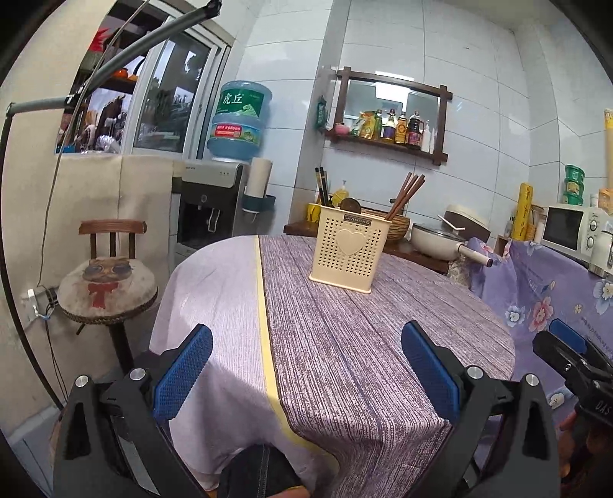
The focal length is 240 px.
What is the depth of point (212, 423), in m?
0.225
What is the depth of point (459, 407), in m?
0.053
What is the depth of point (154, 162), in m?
0.788
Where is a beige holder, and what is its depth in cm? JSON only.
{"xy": [349, 244], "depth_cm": 44.8}
